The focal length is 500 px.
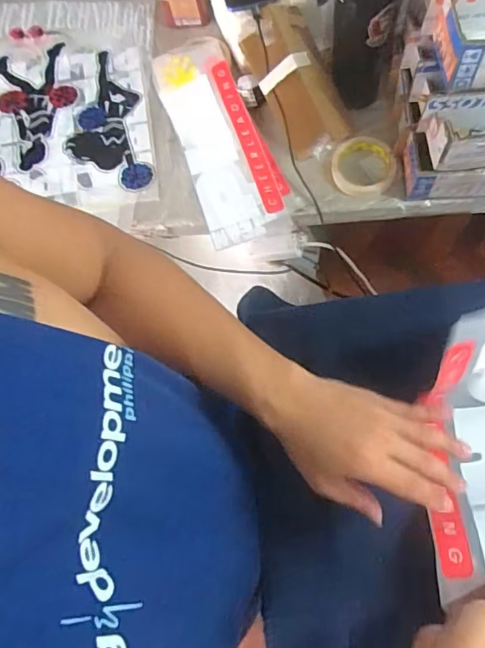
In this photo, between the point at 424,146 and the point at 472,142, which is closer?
the point at 472,142

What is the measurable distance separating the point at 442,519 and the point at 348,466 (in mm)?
140

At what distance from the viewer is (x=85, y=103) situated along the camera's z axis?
2.761ft

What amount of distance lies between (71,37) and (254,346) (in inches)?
29.73

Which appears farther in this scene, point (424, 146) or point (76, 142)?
point (76, 142)

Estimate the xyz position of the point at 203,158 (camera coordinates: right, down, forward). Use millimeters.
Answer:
(-57, -263, 785)

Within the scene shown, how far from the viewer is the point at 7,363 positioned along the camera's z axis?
237 millimetres

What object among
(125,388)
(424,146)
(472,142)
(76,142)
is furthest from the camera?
(76,142)

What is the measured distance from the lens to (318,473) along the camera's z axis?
16.13 inches

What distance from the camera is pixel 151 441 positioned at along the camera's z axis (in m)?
0.318

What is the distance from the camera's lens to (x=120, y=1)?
90.3 centimetres

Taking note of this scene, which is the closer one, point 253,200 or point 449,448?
point 449,448

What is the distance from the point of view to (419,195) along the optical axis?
699 millimetres

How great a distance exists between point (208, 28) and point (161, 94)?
0.154 m

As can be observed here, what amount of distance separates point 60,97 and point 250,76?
1.037ft

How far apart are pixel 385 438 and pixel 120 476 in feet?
0.674

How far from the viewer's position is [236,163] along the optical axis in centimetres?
77.1

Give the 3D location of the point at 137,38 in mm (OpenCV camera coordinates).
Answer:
(-178, -501, 869)

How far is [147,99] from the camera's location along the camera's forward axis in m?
0.829

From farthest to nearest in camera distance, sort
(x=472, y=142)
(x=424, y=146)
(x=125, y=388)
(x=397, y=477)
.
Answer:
1. (x=424, y=146)
2. (x=472, y=142)
3. (x=397, y=477)
4. (x=125, y=388)

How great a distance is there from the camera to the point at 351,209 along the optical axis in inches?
28.72

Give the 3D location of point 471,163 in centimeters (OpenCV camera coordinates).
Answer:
(31.0, -21.6, 61.7)

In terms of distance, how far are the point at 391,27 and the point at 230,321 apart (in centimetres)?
49.6
